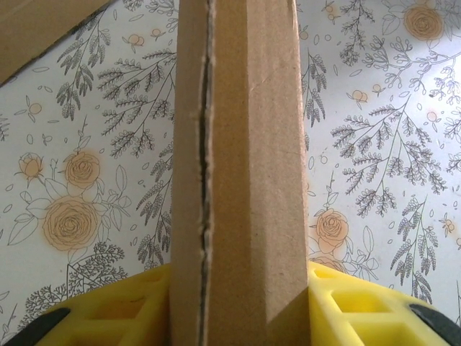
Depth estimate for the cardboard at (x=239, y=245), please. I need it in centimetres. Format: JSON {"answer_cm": 6.9}
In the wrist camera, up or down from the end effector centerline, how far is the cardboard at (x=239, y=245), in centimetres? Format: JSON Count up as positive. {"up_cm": 2.6}
